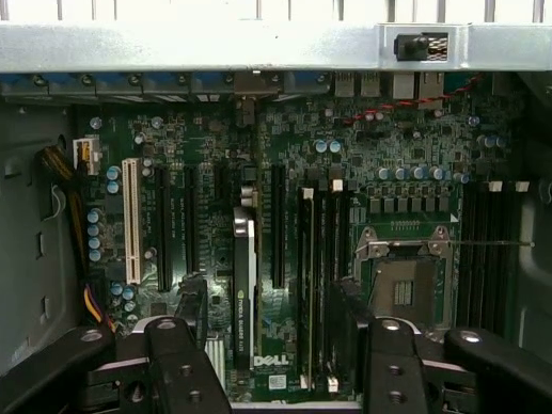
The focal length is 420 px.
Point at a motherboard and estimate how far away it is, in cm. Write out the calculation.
Position in the image: (272, 197)
Opposite edges: (90, 266), (461, 225)
Apparent span = √((461 - 90)² + (266 - 225)²) = 373 px
True span ≈ 27.3 cm
Distance = focal length × true span / apparent span = 420 × 27.3 / 373 = 30.7 cm
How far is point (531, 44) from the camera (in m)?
0.149
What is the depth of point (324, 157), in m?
0.300
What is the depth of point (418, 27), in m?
0.146
